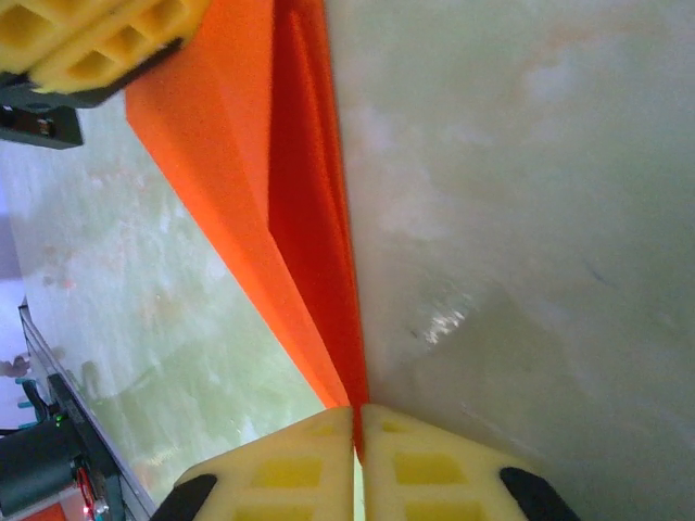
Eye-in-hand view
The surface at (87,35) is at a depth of 0.10 meters.
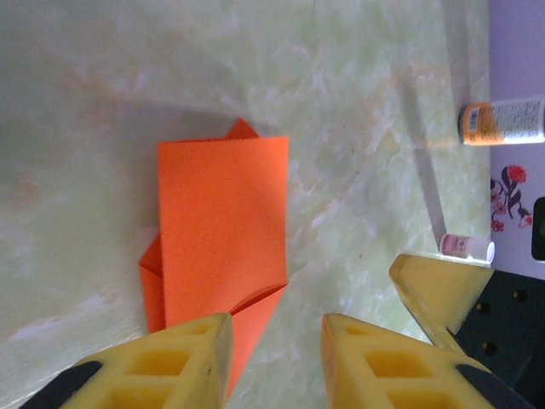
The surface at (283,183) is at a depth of 0.22 meters.
